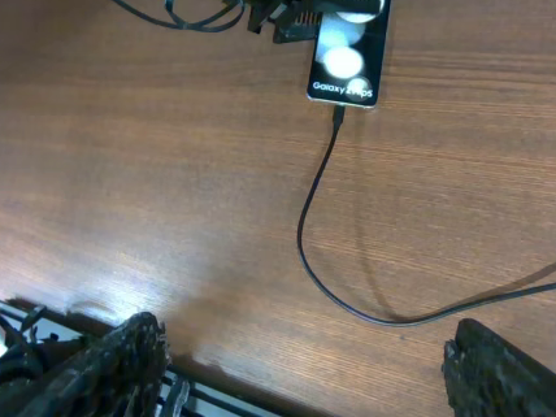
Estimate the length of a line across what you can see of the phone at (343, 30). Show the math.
Real span ≈ 7.2 cm
Endpoints: (320, 27), (384, 36)
Span in the image = sqrt((384 - 320)^2 + (36 - 27)^2) = 65 px
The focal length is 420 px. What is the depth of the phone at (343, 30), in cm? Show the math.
Distance = focal length * real span / span in the image = 420 * 7.2 / 65 = 46.5 cm
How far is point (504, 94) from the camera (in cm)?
37.7
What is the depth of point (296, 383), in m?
0.39
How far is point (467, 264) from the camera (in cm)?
35.7
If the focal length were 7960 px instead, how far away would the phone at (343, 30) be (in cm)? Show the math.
Distance = focal length * real span / span in the image = 7960 * 7.2 / 65 = 881.7 cm
